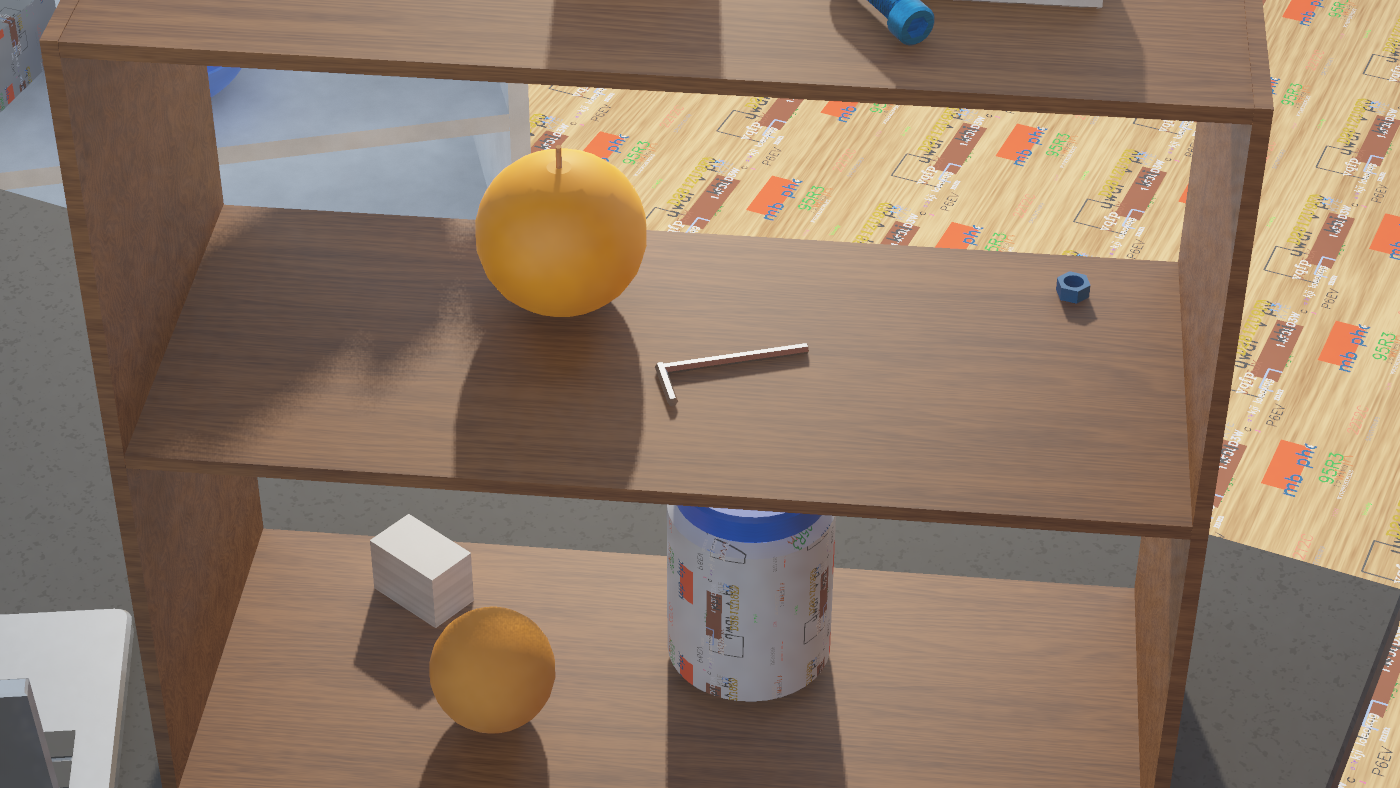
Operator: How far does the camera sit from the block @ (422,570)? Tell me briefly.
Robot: Maybe 1.34 m.
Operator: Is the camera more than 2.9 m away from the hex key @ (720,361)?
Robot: Nope.
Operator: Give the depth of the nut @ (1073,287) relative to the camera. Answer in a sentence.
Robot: It's 1.23 m away.
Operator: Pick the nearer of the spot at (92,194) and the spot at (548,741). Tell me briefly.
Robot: Going with the spot at (92,194).
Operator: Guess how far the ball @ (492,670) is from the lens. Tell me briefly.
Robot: Roughly 1.26 m.
